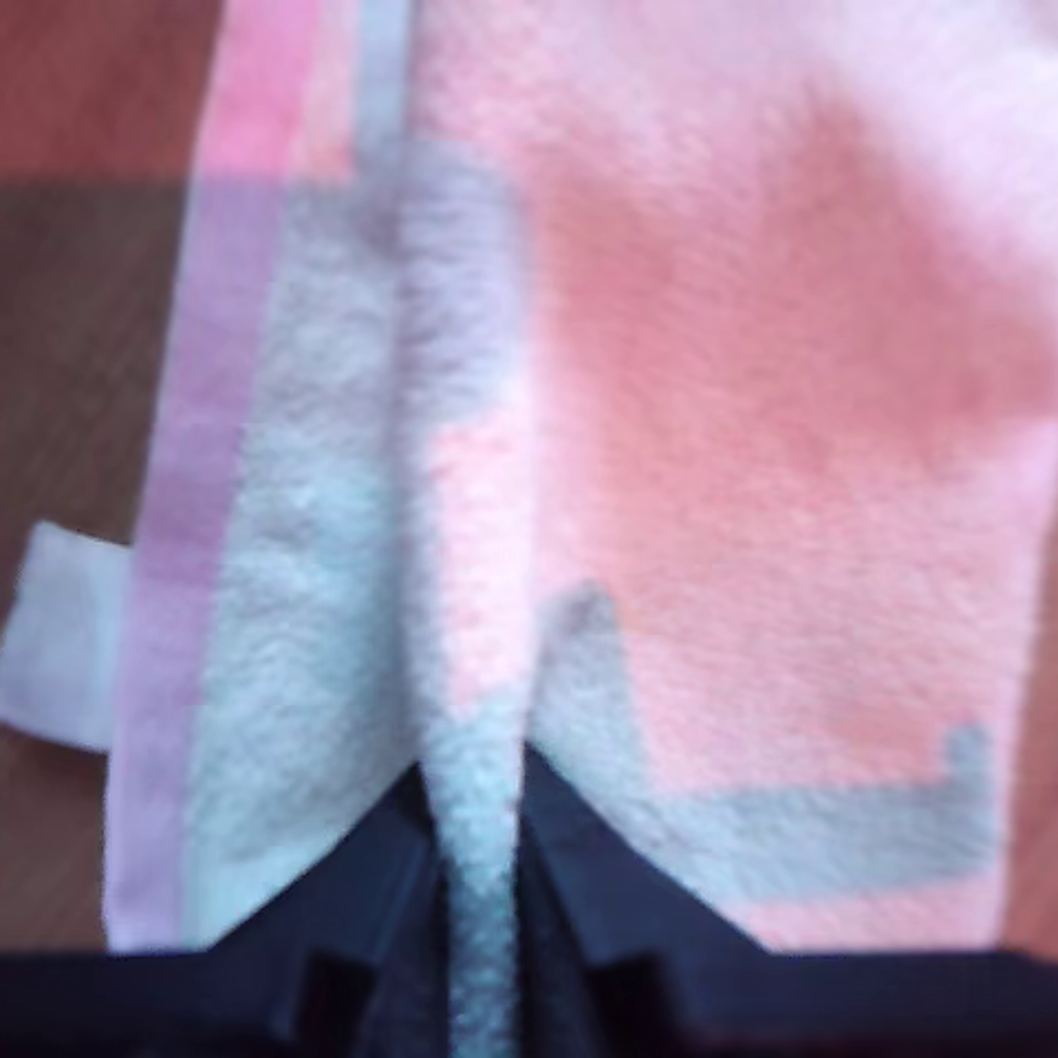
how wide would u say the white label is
1.6 cm.
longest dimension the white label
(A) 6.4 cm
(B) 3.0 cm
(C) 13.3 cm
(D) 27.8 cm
(B)
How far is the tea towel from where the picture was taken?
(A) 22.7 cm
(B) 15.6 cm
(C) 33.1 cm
(B)
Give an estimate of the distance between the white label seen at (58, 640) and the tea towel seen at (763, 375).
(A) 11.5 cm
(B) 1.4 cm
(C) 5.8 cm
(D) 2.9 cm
(A)
